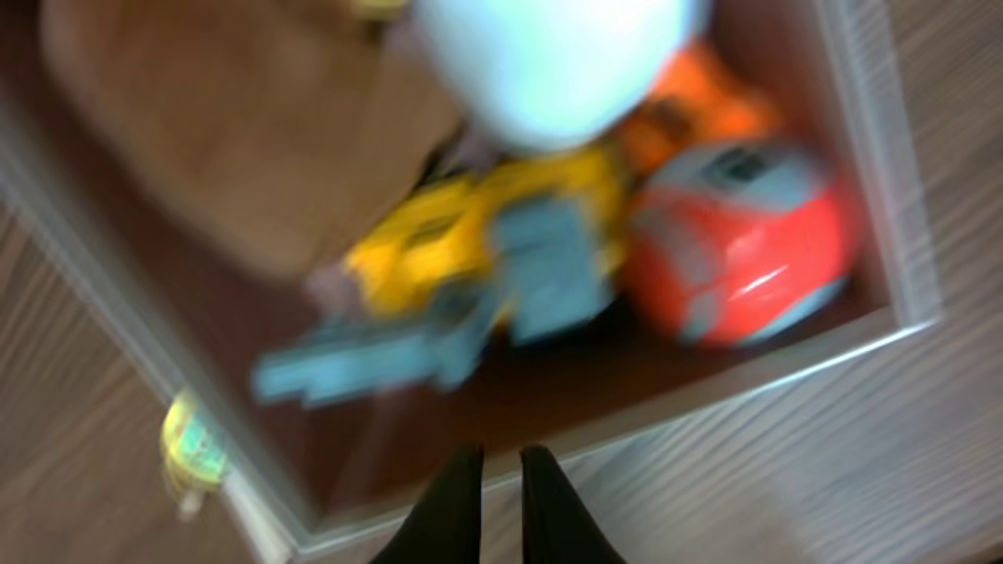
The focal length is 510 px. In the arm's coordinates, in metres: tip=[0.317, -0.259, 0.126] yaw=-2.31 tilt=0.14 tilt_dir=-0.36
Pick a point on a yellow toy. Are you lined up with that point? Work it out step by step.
Yellow toy: at (427, 248)
Going straight down, the gripper lands at: (513, 328)
Error right in the image ≈ -0.027 m
Error up in the image ≈ 0.023 m
Image right, in the arm's axes = (cos(yaw), sin(yaw)) = (cos(-2.31), sin(-2.31)) = (-0.674, -0.739)
Image up, in the arm's axes = (-sin(yaw), cos(yaw)) = (0.739, -0.674)
Move = error right × image right + error up × image up = -0.027 × (-0.674, -0.739) + 0.023 × (0.739, -0.674) = (0.035, 0.004) m
Goal = tip + move = (0.317, -0.259) + (0.035, 0.004) = (0.352, -0.255) m
Distance to move = √(0.035² + 0.004²) = 0.035 m
Lined up (within 0.02 m)? 0.035 ≥ 0.02, so no
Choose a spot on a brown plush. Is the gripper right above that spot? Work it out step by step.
Brown plush: at (273, 122)
Going straight down, the gripper lands at: (513, 328)
Error right in the image ≈ -0.062 m
Error up in the image ≈ 0.060 m
Image right, in the arm's axes = (cos(yaw), sin(yaw)) = (cos(-2.31), sin(-2.31)) = (-0.674, -0.739)
Image up, in the arm's axes = (-sin(yaw), cos(yaw)) = (0.739, -0.674)
Move = error right × image right + error up × image up = -0.062 × (-0.674, -0.739) + 0.060 × (0.739, -0.674) = (0.086, 0.005) m
Goal = tip + move = (0.317, -0.259) + (0.086, 0.005) = (0.403, -0.254) m
Distance to move = √(0.086² + 0.005²) = 0.086 m
Lined up (within 0.02 m)? 0.086 ≥ 0.02, so no
